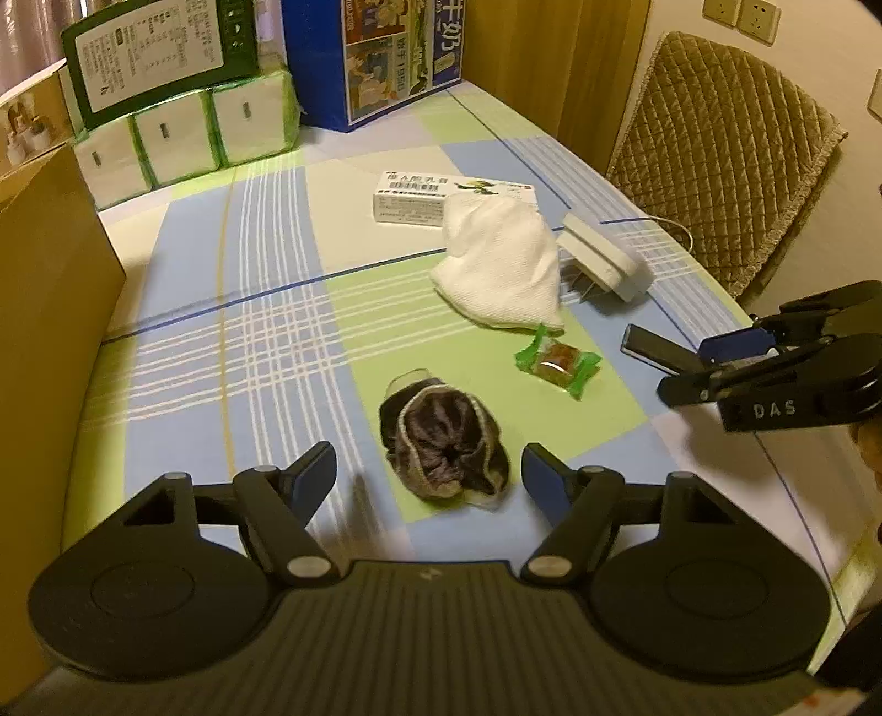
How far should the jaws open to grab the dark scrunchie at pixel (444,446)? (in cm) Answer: I'd say 6.2 cm.
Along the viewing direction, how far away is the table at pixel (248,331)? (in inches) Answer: The table at pixel (248,331) sits about 9.6 in away.
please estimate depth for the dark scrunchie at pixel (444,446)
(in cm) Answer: Somewhere near 15.5 cm.
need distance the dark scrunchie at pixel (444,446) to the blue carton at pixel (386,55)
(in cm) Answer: About 47.0 cm apart.
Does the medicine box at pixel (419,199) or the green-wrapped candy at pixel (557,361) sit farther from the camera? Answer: Farther: the medicine box
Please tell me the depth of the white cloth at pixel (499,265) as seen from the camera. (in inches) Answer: It's 9.5 in away.
